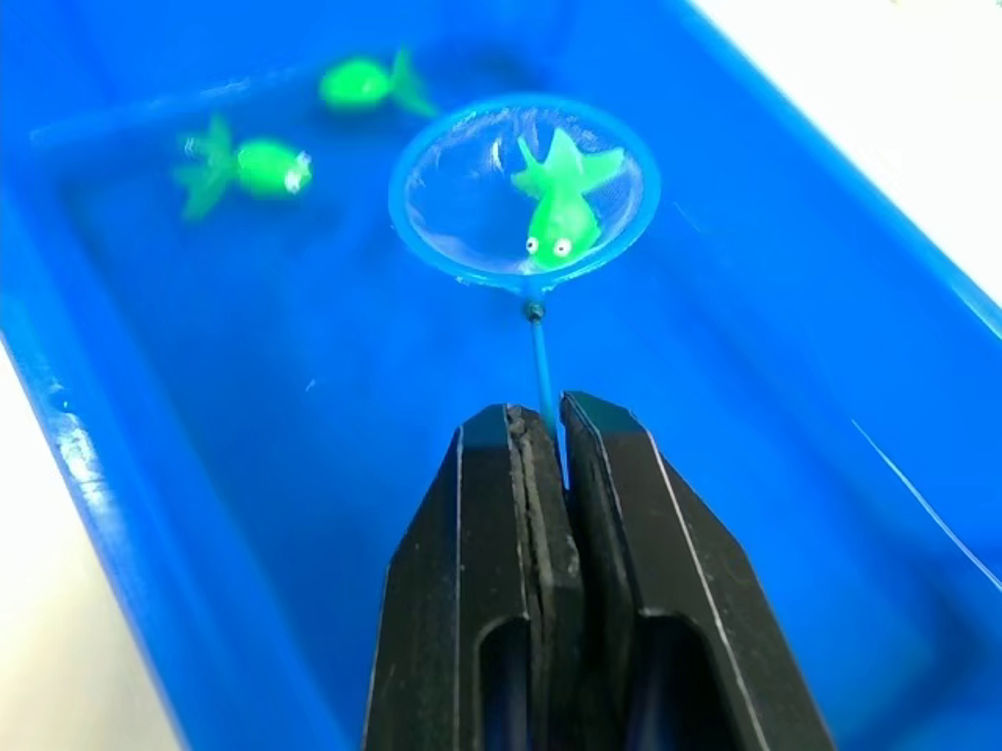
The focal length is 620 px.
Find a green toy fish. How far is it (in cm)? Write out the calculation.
Location: (266, 168)
Opposite edges: (173, 176), (285, 147)
Apparent size = sqrt((285 - 173)**2 + (176 - 147)**2) = 116 px
Actual size ~ 3.8 cm
Distance from the camera = focal length * actual size / apparent size = 620 * 3.8 / 116 = 20.3 cm
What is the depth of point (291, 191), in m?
0.202
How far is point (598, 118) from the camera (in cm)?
17.0
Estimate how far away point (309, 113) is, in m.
0.218
